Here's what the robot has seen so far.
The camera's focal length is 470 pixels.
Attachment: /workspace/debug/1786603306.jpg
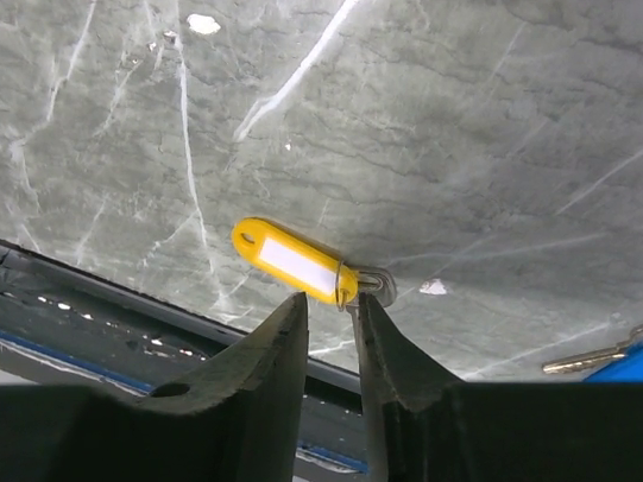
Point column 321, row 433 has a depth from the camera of 26.6 cm.
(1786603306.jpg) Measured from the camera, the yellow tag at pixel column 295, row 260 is 16.5 cm away.
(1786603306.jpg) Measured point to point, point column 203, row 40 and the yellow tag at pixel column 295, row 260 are 7.6 cm apart.
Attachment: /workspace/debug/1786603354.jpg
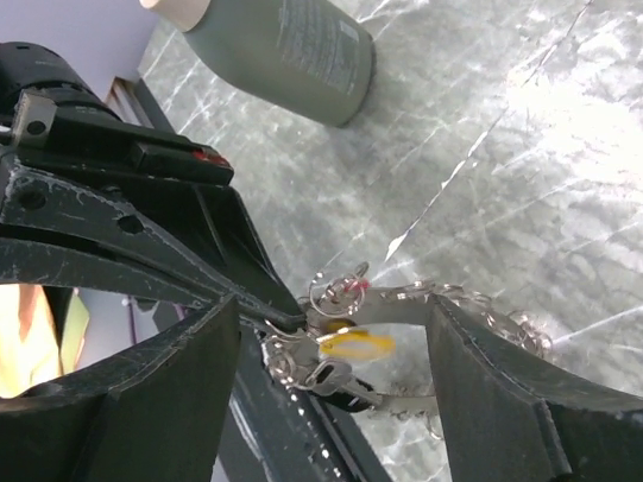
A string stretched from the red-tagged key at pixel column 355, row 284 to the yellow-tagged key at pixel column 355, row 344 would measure 3.6 cm.
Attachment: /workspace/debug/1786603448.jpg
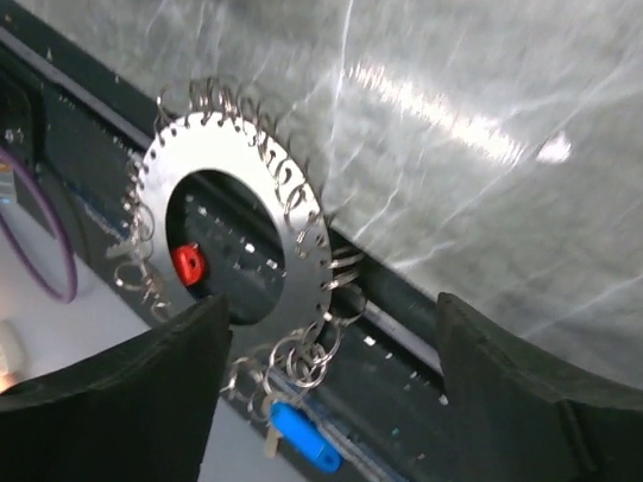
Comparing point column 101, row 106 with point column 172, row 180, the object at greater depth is point column 101, row 106.
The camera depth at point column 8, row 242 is 46.8 cm.
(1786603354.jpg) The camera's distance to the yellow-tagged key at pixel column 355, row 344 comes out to 21.7 cm.
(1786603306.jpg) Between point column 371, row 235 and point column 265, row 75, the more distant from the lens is point column 371, row 235.
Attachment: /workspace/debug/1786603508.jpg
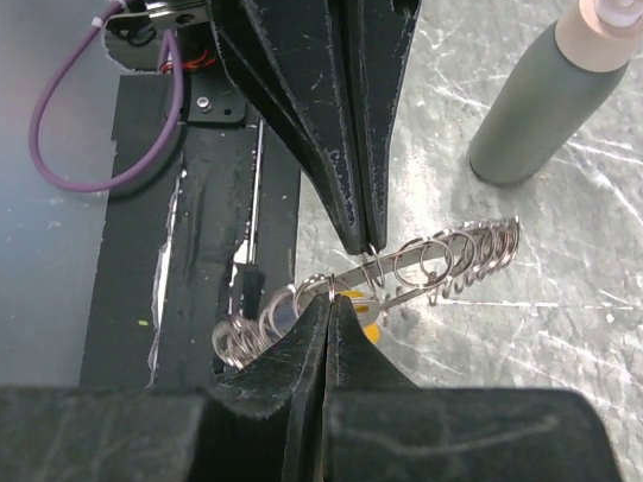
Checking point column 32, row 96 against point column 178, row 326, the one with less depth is point column 178, row 326.
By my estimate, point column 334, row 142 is 12.3 cm from the camera.
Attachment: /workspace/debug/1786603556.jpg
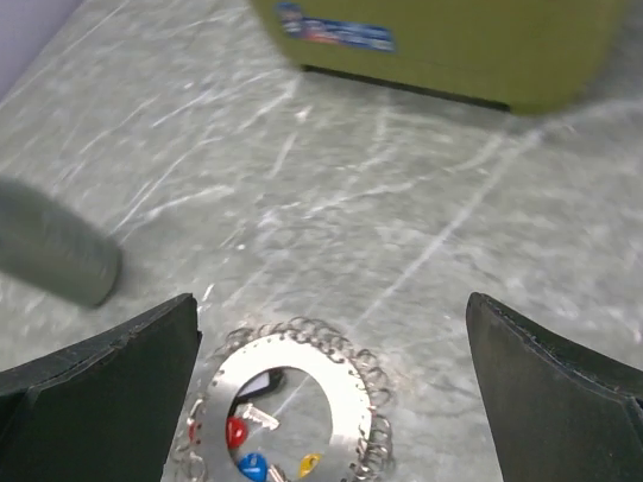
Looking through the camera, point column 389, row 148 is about 44.5 cm away.
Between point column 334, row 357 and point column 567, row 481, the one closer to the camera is point column 567, row 481.
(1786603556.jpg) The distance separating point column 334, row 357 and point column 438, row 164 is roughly 19.5 cm.
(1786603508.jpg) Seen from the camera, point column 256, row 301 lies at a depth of 37.2 cm.
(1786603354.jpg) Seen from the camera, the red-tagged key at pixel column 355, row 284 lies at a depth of 19.8 cm.
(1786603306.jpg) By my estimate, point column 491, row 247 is 14.1 cm from the camera.
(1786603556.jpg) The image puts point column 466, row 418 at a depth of 31.6 cm.
